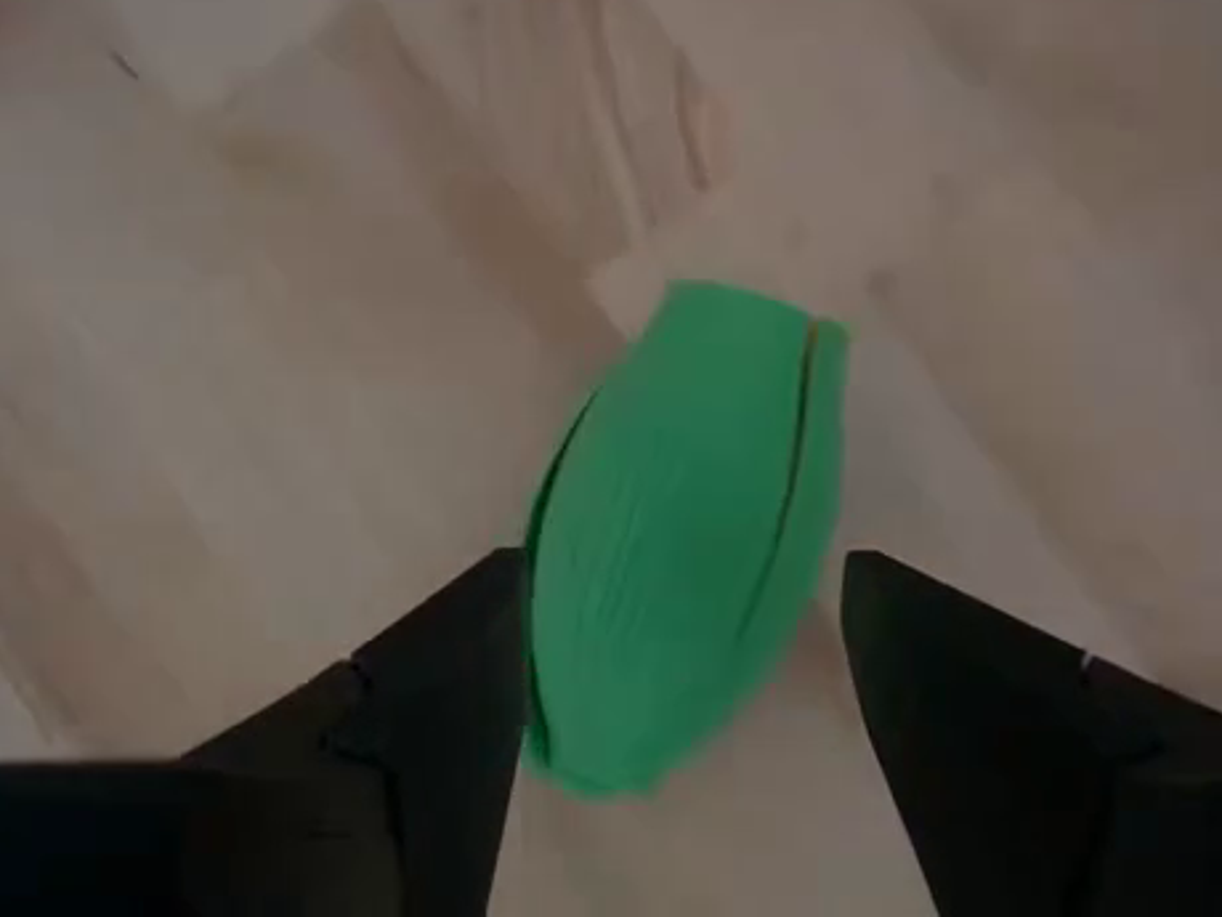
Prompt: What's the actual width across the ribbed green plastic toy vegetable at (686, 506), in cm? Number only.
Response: 4.8

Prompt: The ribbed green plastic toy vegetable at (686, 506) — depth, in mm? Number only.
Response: 139

